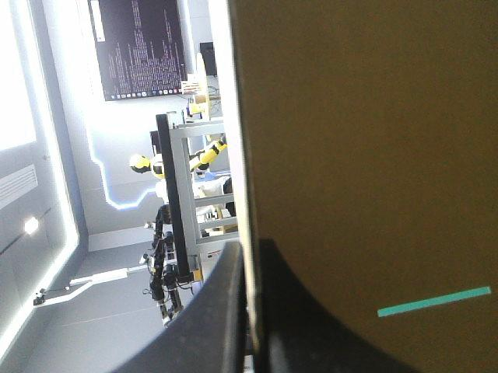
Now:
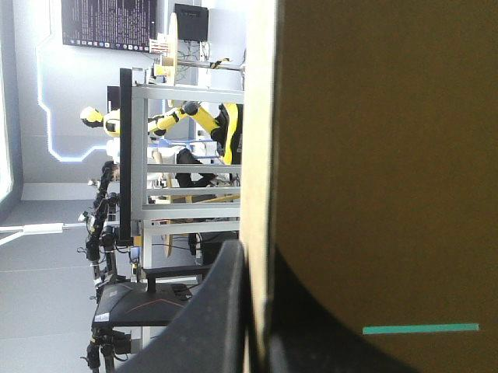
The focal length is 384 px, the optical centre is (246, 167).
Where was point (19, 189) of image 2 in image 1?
[85, 242]
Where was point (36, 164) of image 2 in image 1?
[97, 215]
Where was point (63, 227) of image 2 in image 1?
[127, 272]
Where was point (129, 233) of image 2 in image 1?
[188, 269]
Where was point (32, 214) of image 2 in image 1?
[99, 264]
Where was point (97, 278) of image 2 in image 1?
[165, 317]
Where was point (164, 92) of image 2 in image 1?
[201, 128]
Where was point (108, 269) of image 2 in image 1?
[174, 307]
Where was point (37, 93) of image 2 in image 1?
[89, 150]
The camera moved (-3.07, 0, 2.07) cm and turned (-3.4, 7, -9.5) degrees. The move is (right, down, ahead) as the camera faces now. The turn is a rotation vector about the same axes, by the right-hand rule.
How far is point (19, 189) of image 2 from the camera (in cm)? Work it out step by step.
Match in image 1: (85, 242)
Lens distortion: small
With the camera's turn undone = (85, 242) rotated by (3.4, -7, 9.5) degrees = (19, 190)
Shift in y = 190 − 189 = 1 px, too small to triangulate
Depth ≈ 545.9 cm
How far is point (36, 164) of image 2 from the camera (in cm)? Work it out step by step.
Match in image 1: (97, 215)
Lens distortion: small
With the camera's turn undone = (97, 215) rotated by (3.4, -7, 9.5) degrees = (37, 164)
Shift in x = 37 − 36 = 1 px, too small to triangulate
Depth ≈ 548.7 cm
